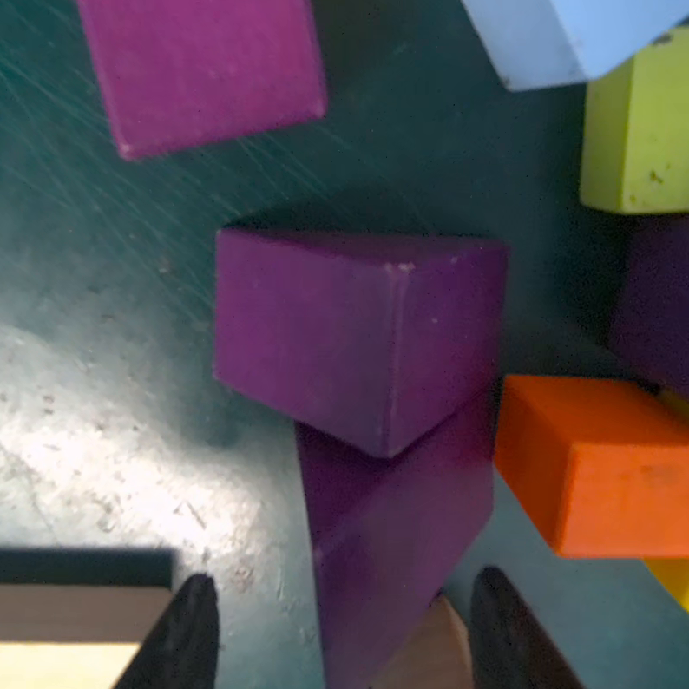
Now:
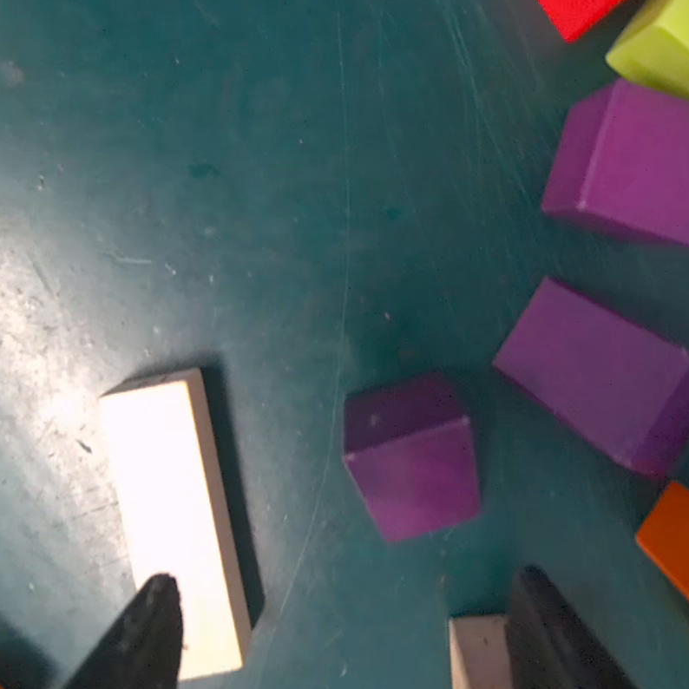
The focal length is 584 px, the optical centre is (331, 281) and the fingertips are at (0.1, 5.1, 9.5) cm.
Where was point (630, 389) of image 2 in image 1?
[354, 348]
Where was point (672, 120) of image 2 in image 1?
out of view
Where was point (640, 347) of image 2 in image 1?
[345, 280]
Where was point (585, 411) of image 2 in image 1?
[323, 401]
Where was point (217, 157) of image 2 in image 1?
out of view
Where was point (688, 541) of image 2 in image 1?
[537, 468]
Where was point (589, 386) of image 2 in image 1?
[316, 362]
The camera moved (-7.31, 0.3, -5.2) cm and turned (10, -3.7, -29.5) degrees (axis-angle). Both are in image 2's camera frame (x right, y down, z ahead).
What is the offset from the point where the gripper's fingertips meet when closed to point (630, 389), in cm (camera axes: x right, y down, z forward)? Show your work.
Match in image 1: (354, 348)
Lens distortion: small
Corrected for the turn = (354, 348) rotated by (-10, 3.7, 29.5) degrees = (328, 463)
Shift in x = 328 − 630 = -302 px
Pixels from centre = 328 − 331 = -3 px
Depth = (focal length × move right − pixels from centre × move ahead) ÷ shift = (584 × (-7.31) − (-3) × (-5.2)) ÷ (-302) = (-4269.04 − 15.6) ÷ (-302) = -4284.64 ÷ (-302) = 14.2 cm
Right of the camera = (x − centre x) × depth ÷ focal length = (630 − 331) × 14.2 ÷ 584 = 7.3 cm
Down from the camera = (y − centre y) × depth ÷ focal length = (389 − 281) × 14.2 ÷ 584 = 2.6 cm
Offset = (right, down, depth) − fingertips = (7.3, 2.6, 14.2) − (0.1, 5.1, 9.5) = (7.2, -2.5, 4.7) cm
Would closing now pinch that exact spot? no
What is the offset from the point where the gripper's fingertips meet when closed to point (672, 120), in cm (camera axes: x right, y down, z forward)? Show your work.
Match in image 1: out of view, so can't triangulate
Depth by eye ≈ 13.5 cm
Right of the camera ≈ 7.9 cm
Down from the camera ≈ -3.4 cm
Offset = (right, down, depth) − fingertips = (7.9, -3.4, 13.5) − (0.1, 5.1, 9.5) = (7.8, -8.5, 4.0) cm
Would closing now pinch that exact spot? no
